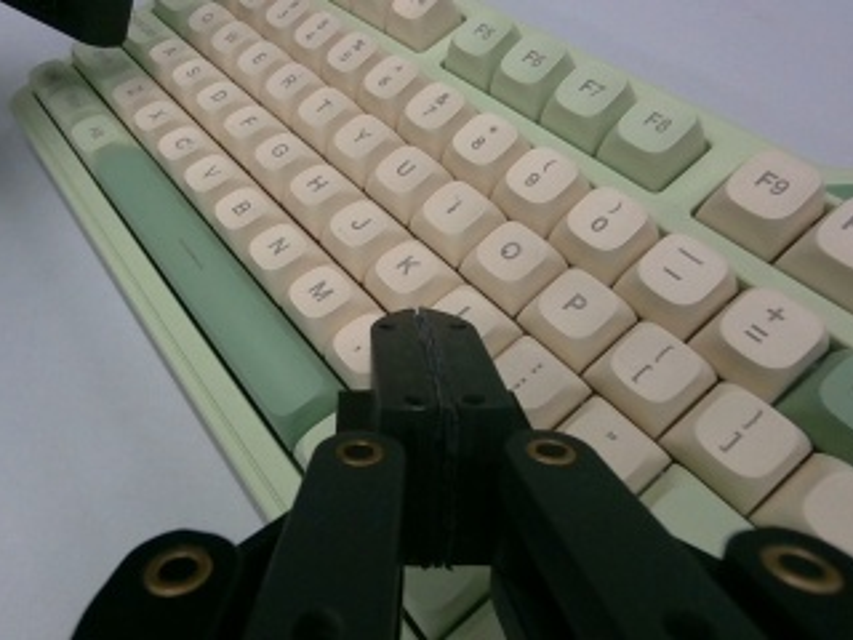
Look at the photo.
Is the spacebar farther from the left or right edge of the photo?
Right.
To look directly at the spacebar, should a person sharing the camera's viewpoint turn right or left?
Left.
